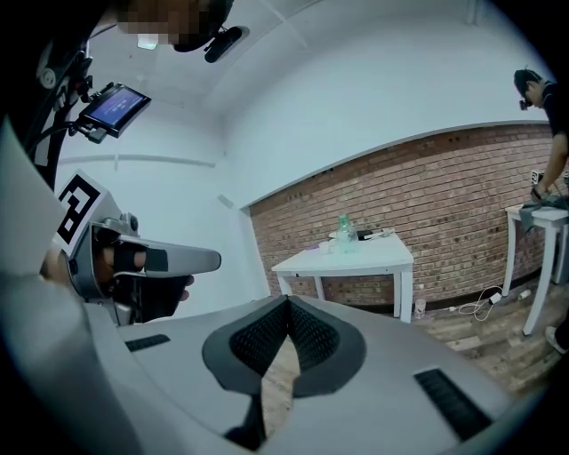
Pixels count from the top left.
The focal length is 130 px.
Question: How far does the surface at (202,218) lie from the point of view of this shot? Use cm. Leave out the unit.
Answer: 148.2

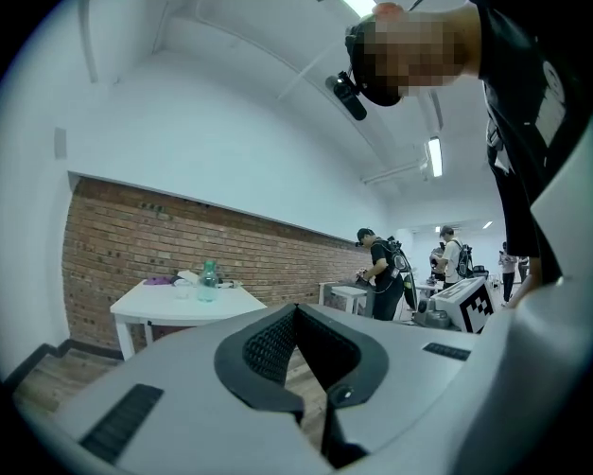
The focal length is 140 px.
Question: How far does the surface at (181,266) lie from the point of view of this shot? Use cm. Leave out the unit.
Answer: 95.4

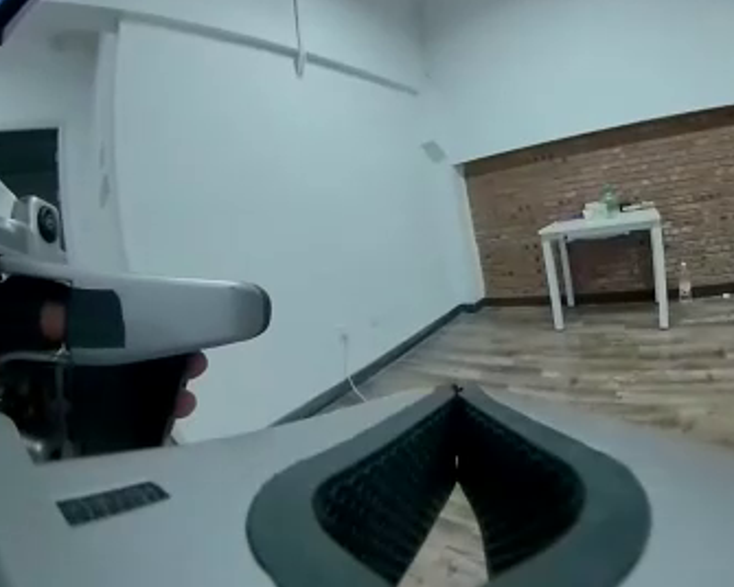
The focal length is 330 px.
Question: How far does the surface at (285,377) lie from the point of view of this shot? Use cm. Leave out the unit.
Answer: 189.8

